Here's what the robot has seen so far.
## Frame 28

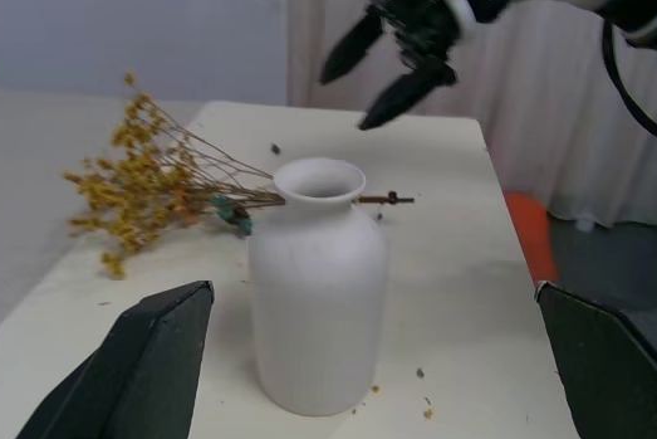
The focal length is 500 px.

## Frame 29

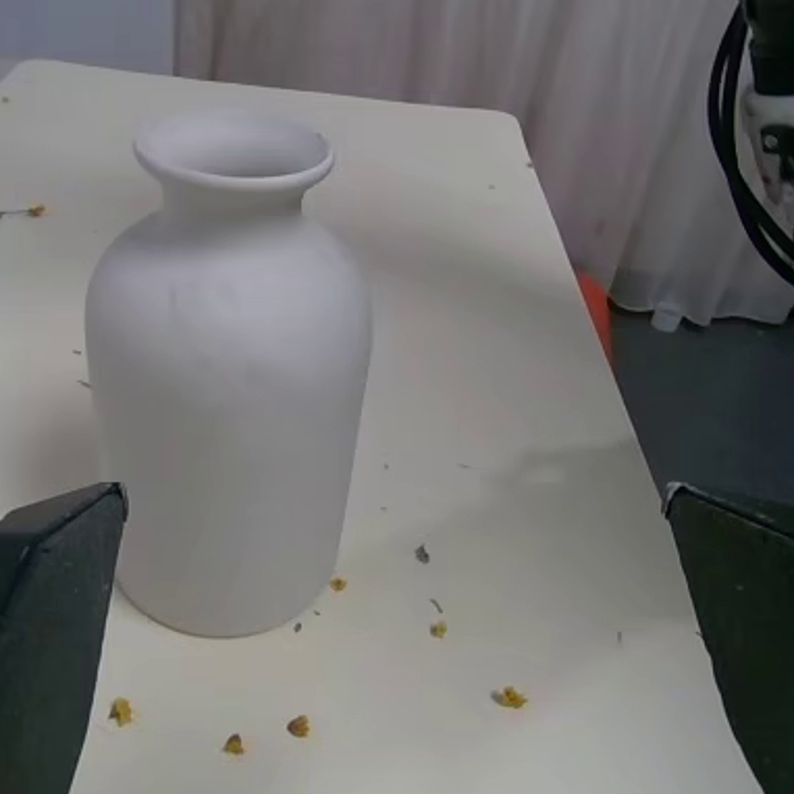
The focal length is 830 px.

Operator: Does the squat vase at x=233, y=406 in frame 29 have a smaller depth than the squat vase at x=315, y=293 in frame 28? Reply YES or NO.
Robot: YES
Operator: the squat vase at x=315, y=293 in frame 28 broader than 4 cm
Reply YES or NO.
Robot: YES
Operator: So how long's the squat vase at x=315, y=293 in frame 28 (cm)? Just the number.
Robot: 14.4
